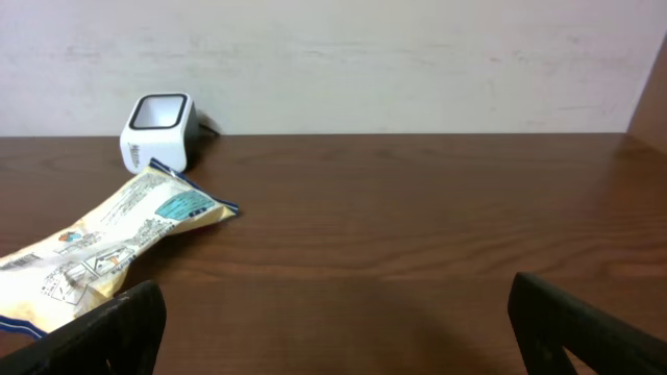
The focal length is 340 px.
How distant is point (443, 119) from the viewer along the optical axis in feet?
1.963

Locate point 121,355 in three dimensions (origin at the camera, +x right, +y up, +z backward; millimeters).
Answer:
(-47, -38, -74)

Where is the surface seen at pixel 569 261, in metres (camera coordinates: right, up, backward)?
(0.237, -0.075, -0.332)

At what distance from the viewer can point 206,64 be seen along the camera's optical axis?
0.546m

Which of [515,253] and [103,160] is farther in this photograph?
[103,160]

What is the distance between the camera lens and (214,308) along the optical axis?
0.292 metres

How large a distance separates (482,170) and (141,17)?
0.561 m

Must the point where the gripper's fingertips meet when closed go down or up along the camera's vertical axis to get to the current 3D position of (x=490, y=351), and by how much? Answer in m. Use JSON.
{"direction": "down", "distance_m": 0.091}

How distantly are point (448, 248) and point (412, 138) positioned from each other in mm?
285

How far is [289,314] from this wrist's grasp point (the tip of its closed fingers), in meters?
0.207

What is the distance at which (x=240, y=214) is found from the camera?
0.408m

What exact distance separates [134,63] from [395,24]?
16.58 inches

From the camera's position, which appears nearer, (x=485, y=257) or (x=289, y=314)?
(x=289, y=314)

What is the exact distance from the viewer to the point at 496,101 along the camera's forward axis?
1.911ft

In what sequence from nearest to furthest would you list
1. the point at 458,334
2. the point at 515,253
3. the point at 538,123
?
the point at 458,334 → the point at 515,253 → the point at 538,123

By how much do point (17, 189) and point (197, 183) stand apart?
0.807 ft

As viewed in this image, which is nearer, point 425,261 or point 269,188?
point 425,261

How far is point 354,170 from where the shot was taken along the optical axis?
1.636 ft

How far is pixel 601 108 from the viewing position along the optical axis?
590 mm

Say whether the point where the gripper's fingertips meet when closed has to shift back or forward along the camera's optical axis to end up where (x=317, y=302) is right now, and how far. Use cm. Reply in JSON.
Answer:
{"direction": "forward", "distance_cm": 20.1}

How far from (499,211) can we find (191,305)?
35.2cm

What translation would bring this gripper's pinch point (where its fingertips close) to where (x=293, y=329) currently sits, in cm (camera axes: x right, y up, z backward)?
(-3.0, -8.1, -17.8)

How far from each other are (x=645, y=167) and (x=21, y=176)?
0.922m

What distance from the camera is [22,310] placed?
263 mm

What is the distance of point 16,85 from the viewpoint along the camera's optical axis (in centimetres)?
56.3

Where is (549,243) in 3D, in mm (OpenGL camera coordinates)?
(233, -61, -357)

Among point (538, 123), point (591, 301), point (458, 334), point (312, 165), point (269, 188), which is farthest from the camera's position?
point (538, 123)
